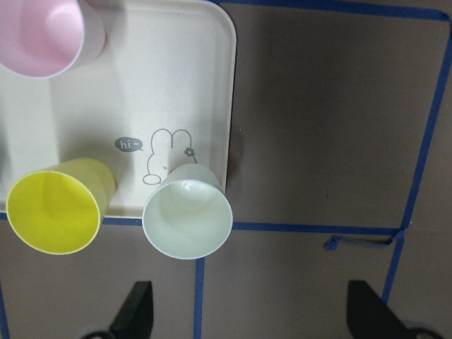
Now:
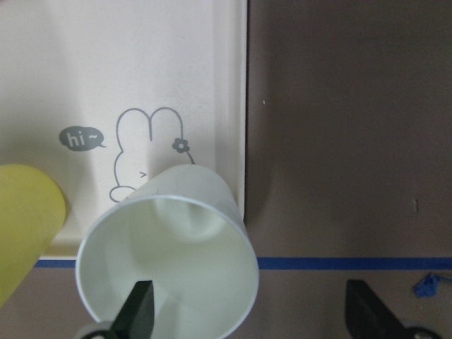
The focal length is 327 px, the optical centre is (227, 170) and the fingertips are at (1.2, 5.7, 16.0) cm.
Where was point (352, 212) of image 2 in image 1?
[289, 196]
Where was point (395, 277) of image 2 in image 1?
[313, 237]
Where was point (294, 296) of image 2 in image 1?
[253, 247]
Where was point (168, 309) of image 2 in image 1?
[182, 242]
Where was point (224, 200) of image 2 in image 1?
[214, 184]
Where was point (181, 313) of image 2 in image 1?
[189, 244]
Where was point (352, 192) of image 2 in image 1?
[290, 184]
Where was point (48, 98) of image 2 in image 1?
[110, 119]
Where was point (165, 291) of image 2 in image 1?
[179, 234]
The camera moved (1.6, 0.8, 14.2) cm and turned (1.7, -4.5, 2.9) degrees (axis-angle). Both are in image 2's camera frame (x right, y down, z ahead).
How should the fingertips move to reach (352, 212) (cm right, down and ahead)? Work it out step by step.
Same point in image 1: (289, 196)
Lens distortion: small
With the camera's turn undone = (289, 196) rotated by (-1.7, 4.5, -2.9) degrees = (318, 202)
Disparity in x = 318 − 352 = -34 px
Pixels from centre = 318 − 227 = 91 px
Depth = (focal length × move right − pixels from centre × move ahead) / disparity = (327 × 1.6 − 91 × 14.2) / (-34) = (523.2 − 1292.2) / (-34) = -769 / (-34) = 22.6 cm
Right of the camera = (x − centre x) × depth / focal length = (352 − 227) × 22.6 / 327 = 8.6 cm
Down from the camera = (y − centre y) × depth / focal length = (212 − 170) × 22.6 / 327 = 2.9 cm
Offset = (right, down, depth) − fingertips = (8.6, 2.9, 22.6) − (1.2, 5.7, 16.0) = (7.4, -2.8, 6.6) cm
If I closed now, would that point be between the fingertips? no
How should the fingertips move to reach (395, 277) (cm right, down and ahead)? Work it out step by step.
Same point in image 1: (313, 237)
Lens distortion: small
With the camera's turn undone = (313, 237) rotated by (-1.7, 4.5, -2.9) degrees = (345, 244)
Disparity in x = 345 − 395 = -50 px
Pixels from centre = 345 − 227 = 118 px
Depth = (focal length × move right − pixels from centre × move ahead) / disparity = (327 × 1.6 − 118 × 14.2) / (-50) = (523.2 − 1675.6) / (-50) = -1152.4 / (-50) = 23.0 cm
Right of the camera = (x − centre x) × depth / focal length = (395 − 227) × 23.0 / 327 = 11.8 cm
Down from the camera = (y − centre y) × depth / focal length = (277 − 170) × 23.0 / 327 = 7.5 cm
Offset = (right, down, depth) − fingertips = (11.8, 7.5, 23.0) − (1.2, 5.7, 16.0) = (10.6, 1.8, 7.0) cm
If I closed now, would that point be between the fingertips? no
